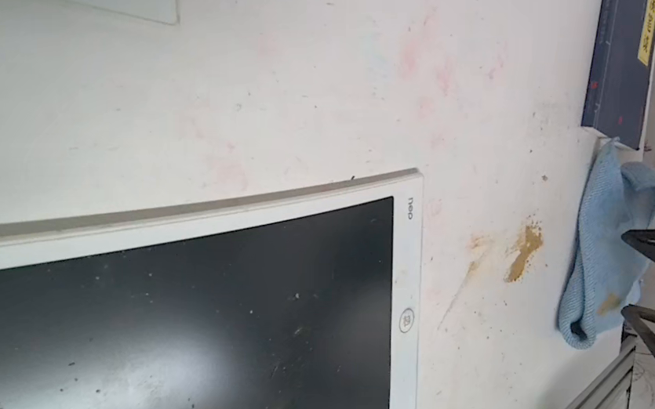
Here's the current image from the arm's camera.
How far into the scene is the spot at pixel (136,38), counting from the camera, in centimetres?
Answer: 18.3 cm
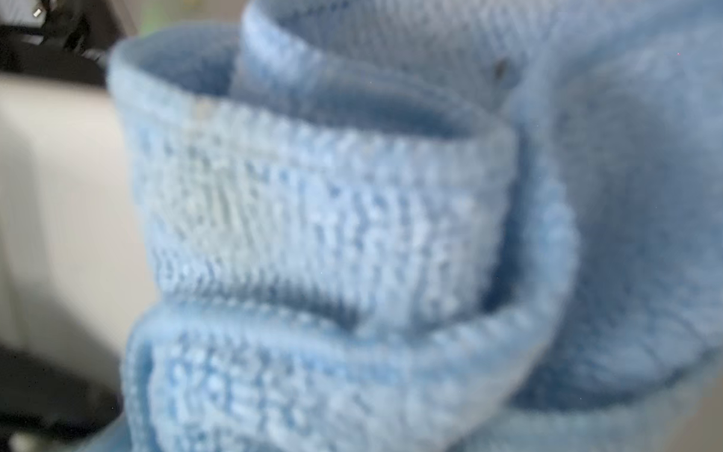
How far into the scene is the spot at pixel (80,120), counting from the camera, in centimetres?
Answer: 6.2 cm
